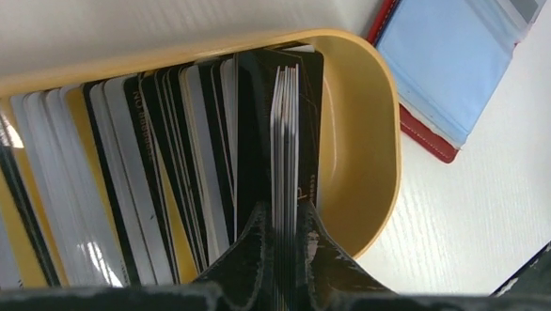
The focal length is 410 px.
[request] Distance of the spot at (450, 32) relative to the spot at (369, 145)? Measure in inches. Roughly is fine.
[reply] 3in
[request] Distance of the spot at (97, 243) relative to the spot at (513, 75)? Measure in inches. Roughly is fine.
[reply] 10in
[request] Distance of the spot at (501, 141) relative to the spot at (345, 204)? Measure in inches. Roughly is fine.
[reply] 6in
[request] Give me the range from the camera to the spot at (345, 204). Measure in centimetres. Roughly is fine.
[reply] 20cm
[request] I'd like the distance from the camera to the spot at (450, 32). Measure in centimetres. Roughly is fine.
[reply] 21cm
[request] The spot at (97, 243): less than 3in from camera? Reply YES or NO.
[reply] NO
